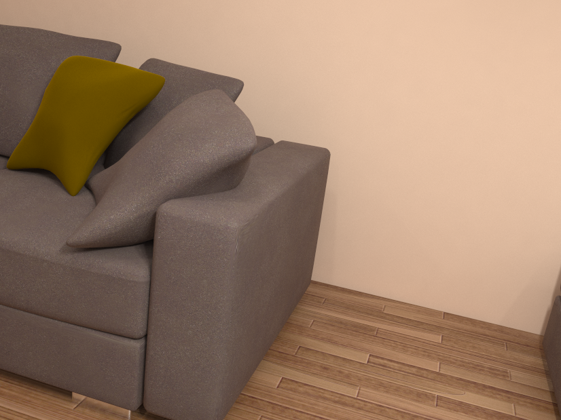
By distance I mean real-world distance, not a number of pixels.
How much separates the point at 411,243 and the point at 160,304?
1.59m

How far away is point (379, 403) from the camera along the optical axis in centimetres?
222

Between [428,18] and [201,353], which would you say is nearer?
[201,353]

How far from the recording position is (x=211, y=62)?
305 centimetres

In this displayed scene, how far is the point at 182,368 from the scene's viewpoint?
1.80 metres

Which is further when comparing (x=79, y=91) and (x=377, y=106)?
(x=377, y=106)

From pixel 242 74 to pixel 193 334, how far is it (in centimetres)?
164

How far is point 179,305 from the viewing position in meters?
1.75

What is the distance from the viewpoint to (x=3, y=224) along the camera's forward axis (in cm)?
193

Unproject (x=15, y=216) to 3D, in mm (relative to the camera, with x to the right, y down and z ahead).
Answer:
(-885, 20, 1990)

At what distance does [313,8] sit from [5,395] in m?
2.08

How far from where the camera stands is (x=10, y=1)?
3283mm

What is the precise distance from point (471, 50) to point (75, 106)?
1710mm

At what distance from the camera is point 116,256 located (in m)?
1.82

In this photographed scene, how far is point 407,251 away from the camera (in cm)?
301

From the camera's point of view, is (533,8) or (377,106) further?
(377,106)

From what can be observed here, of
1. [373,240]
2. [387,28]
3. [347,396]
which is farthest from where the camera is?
[373,240]

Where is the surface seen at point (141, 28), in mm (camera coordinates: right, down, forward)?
(-719, -942, 3106)

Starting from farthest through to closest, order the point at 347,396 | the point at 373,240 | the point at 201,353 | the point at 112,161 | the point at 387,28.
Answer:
the point at 373,240, the point at 387,28, the point at 112,161, the point at 347,396, the point at 201,353

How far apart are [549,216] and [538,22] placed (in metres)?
0.86

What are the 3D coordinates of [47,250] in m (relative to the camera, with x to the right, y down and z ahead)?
(-0.71, 0.12, 1.83)

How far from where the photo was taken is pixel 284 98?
299cm

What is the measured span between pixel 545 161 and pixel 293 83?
1.21m
